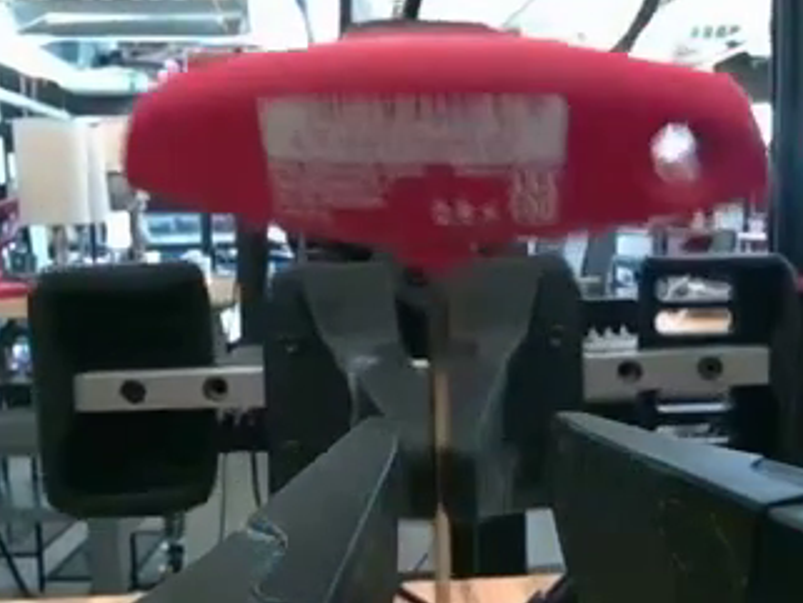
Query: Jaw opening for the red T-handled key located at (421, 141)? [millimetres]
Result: 29 millimeters
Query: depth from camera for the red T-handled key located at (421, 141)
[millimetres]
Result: 94 millimeters
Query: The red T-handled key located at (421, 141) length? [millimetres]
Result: 74 millimeters
